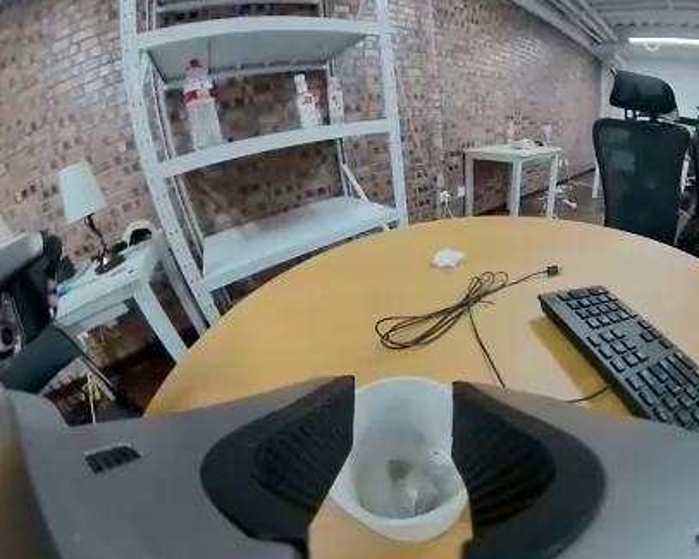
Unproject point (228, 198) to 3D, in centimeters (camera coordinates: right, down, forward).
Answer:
(-69.6, -43.8, 142.1)

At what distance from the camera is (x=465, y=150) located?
76.30 inches

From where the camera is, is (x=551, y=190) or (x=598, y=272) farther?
(x=551, y=190)

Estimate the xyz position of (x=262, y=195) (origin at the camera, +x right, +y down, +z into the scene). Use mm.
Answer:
(-522, -482, 1497)

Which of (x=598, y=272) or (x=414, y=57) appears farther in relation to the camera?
(x=414, y=57)

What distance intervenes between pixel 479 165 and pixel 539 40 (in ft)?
6.33

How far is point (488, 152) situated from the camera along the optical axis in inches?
68.28

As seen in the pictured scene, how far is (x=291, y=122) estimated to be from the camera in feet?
4.54

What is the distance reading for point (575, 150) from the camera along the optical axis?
2.86m

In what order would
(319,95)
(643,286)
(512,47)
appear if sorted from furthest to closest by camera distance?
(512,47)
(319,95)
(643,286)

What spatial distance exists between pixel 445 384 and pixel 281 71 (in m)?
1.63

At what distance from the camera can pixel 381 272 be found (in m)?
0.48

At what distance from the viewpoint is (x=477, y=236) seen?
52.6 centimetres

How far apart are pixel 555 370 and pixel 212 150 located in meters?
1.00

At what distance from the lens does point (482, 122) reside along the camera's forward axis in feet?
6.34

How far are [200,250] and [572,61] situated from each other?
4888mm

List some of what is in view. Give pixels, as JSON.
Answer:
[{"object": "white cup", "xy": [400, 423]}]

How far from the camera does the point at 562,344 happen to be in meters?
0.24
